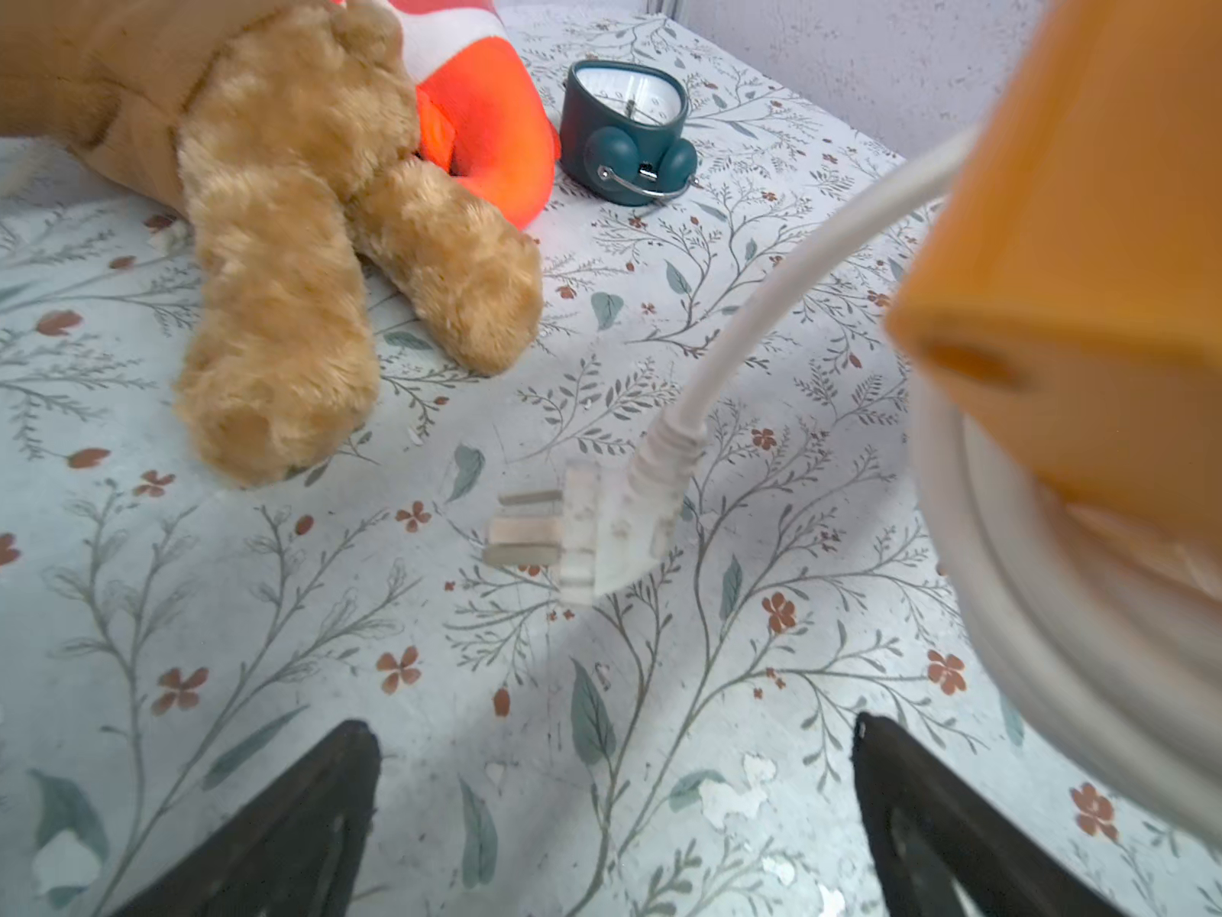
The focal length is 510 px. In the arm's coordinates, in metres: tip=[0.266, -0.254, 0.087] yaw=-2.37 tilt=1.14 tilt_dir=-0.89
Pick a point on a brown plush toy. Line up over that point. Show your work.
Brown plush toy: pixel (240, 106)
Going straight down, the gripper lands at: (580, 799)
Offset right in the image ≈ -0.138 m
Offset up in the image ≈ 0.177 m
Image right, in the arm's axes = (cos(yaw), sin(yaw)) = (cos(-2.37), sin(-2.37)) = (-0.717, -0.697)
Image up, in the arm's axes = (-sin(yaw), cos(yaw)) = (0.697, -0.717)
Move = offset right × image right + offset up × image up = -0.138 × (-0.717, -0.697) + 0.177 × (0.697, -0.717) = (0.222, -0.031) m
New position = tip + move = (0.266, -0.254) + (0.222, -0.031) = (0.488, -0.285) m
Length of the move = √(0.222² + (-0.031)²) = 0.224 m
Lined up before the move (within 0.02 m)? 0.224 ≥ 0.02, so no
